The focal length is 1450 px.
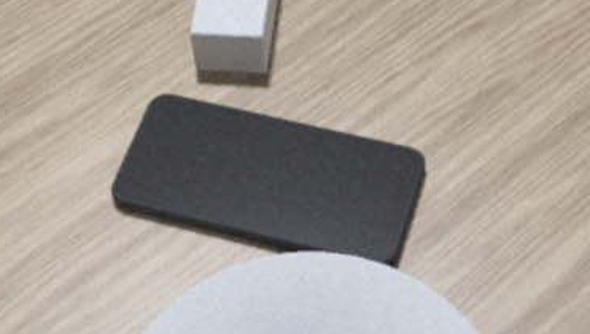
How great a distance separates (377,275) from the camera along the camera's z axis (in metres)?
0.652

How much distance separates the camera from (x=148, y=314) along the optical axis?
2.173 ft

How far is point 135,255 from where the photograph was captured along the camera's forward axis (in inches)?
26.78

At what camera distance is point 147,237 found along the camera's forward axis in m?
0.685

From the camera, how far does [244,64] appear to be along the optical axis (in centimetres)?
73.2

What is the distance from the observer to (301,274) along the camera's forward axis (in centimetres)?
65.5

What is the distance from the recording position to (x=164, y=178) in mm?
694
